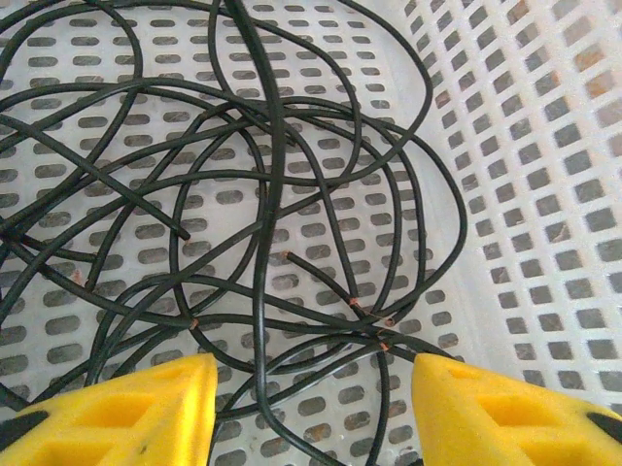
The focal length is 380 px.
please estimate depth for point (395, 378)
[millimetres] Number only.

148

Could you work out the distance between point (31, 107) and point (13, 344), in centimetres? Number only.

8.6

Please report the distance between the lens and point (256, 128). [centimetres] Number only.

16.0

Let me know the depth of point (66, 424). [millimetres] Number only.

60

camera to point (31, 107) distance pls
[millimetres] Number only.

142

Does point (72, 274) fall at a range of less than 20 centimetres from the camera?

yes

